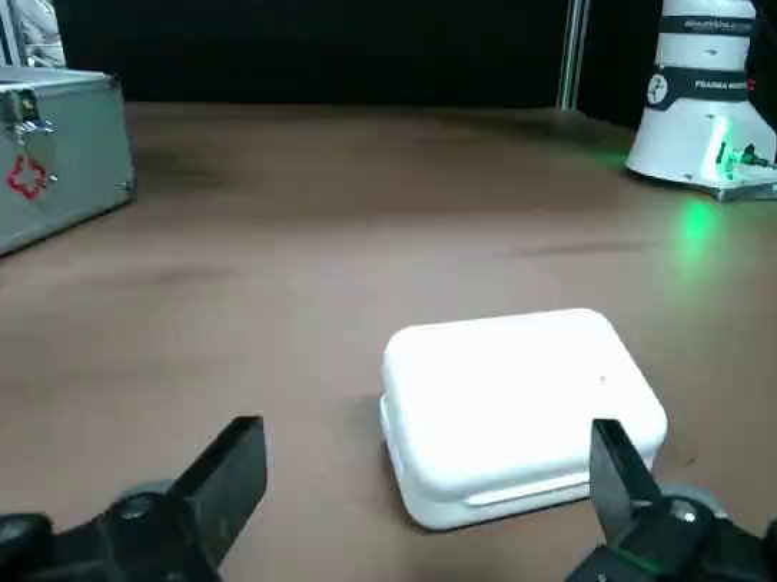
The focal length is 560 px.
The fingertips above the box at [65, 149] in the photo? no
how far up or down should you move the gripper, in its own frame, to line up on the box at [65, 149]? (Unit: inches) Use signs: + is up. 4
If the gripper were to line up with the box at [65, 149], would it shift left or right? left
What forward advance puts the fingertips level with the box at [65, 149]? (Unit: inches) 12
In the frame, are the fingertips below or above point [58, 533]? above
